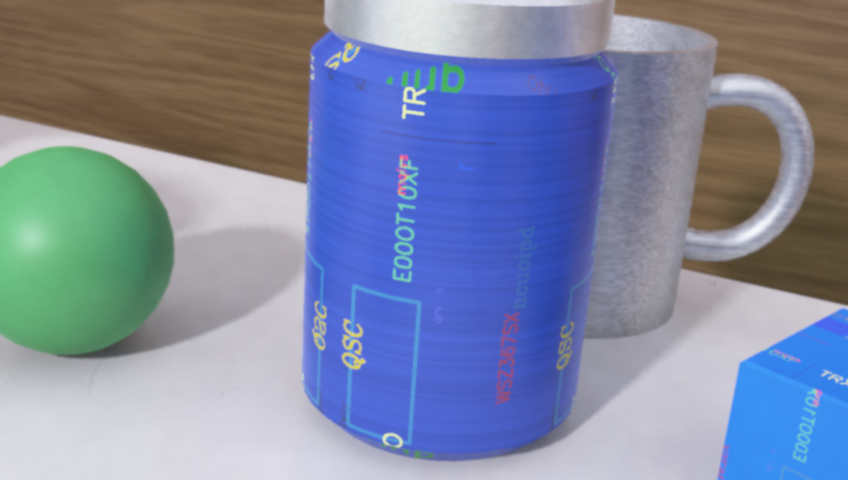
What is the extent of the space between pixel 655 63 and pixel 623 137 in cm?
2.2

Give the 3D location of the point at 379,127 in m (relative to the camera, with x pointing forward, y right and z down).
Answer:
(0.232, -0.010, -0.024)

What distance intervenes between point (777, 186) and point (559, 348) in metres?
0.13

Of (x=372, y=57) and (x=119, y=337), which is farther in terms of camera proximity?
(x=119, y=337)

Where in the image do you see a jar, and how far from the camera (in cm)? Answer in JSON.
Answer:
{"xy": [453, 218], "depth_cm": 23.4}

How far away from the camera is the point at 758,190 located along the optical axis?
69.9 cm

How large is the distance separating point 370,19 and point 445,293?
0.06m

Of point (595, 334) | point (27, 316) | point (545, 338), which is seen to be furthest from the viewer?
point (595, 334)

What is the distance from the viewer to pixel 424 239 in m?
0.24

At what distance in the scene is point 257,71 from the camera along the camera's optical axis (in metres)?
0.84

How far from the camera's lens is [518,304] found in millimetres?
245

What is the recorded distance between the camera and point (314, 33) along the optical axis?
808 mm

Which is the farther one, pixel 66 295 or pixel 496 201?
pixel 66 295

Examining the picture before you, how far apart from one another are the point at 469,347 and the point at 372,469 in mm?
40

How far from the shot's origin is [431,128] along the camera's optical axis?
0.747 feet

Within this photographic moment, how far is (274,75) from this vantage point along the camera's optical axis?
0.83 meters

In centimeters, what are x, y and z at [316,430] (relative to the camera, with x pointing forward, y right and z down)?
(27.3, -2.7, 4.8)

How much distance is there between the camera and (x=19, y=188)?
10.79 inches
